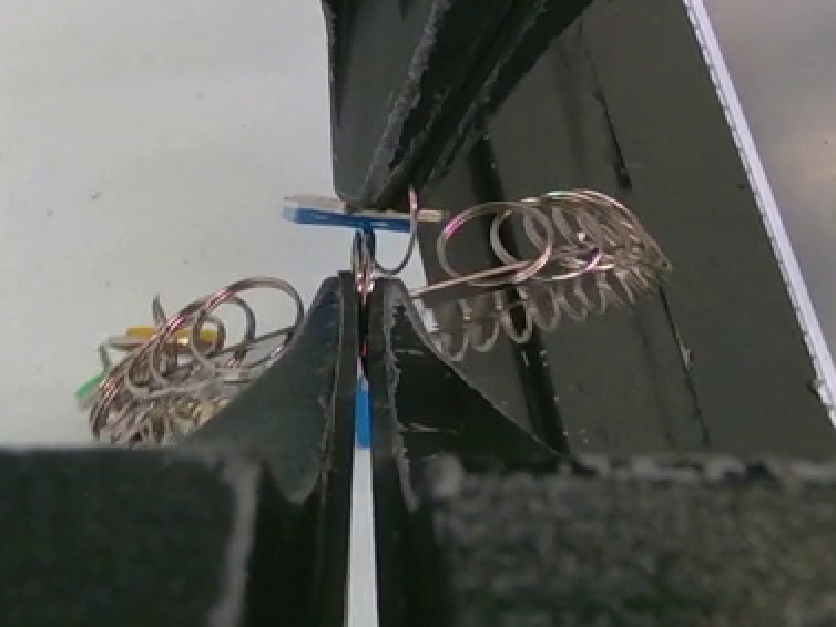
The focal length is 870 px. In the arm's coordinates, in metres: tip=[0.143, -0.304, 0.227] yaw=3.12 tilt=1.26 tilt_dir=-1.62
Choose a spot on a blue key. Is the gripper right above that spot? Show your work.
Blue key: pixel (335, 213)
Spot straight below the gripper: (329, 431)
Gap right in the image ≈ -0.004 m
Gap up in the image ≈ 0.012 m
Image right, in the arm's axes = (cos(yaw), sin(yaw)) = (cos(3.12), sin(3.12)) = (-1.000, 0.022)
Image up, in the arm's axes = (-sin(yaw), cos(yaw)) = (-0.022, -1.000)
Move = gap right · image right + gap up · image up = -0.004 · (-1.000, 0.022) + 0.012 · (-0.022, -1.000) = (0.004, -0.012) m
Target = tip + move = (0.143, -0.304) + (0.004, -0.012) = (0.147, -0.316) m
Length of the move = √(0.004² + (-0.012)²) = 0.013 m
Lined up (within 0.02 m)? 0.013 < 0.02, so yes
